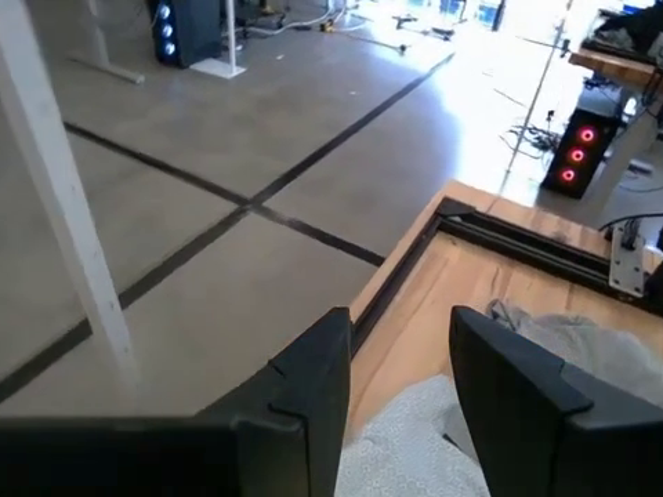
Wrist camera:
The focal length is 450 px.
<question>Estimate depth: point <155, 300>. Answer in meters. Roughly is fine.</question>
<answer>1.6</answer>
<question>Estimate depth: point <174, 111>. Answer in meters. Roughly is fine.</question>
<answer>2.9</answer>
<question>Estimate depth: point <315, 164>. Answer in meters. Roughly is fine.</question>
<answer>2.5</answer>
